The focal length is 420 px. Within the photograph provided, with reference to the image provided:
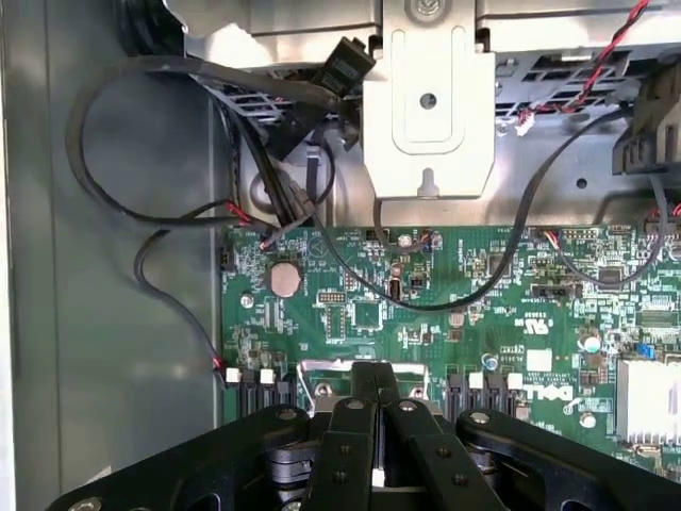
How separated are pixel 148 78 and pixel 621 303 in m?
0.269

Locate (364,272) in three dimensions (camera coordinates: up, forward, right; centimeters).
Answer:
(-0.7, 24.6, 1.4)

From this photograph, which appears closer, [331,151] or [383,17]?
[383,17]

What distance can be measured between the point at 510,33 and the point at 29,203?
17.5 centimetres

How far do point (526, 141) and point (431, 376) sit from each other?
148 mm

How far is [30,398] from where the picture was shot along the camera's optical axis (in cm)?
12.7

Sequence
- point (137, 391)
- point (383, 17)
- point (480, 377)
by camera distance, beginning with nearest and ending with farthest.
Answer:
point (383, 17), point (137, 391), point (480, 377)

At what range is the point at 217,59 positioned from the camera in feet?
0.554

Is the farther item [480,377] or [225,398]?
[225,398]

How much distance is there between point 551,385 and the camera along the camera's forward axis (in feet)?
0.768

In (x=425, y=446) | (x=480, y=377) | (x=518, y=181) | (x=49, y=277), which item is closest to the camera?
(x=425, y=446)

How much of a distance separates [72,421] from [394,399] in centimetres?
11.1

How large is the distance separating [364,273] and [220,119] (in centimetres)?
12.8

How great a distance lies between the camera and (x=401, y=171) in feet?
0.521

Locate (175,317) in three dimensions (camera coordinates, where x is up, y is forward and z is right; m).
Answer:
(-0.029, 0.209, -0.083)

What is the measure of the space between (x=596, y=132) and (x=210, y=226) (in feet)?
0.718

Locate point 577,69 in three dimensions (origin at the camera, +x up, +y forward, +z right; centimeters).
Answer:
(7.7, 16.8, 9.6)

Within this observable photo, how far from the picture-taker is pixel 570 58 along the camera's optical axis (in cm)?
15.9

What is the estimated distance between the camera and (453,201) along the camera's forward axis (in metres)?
0.252

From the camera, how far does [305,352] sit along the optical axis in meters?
0.253

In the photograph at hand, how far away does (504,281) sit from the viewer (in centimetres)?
23.6

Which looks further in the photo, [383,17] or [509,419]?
[383,17]

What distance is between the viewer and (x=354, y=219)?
25.9 centimetres
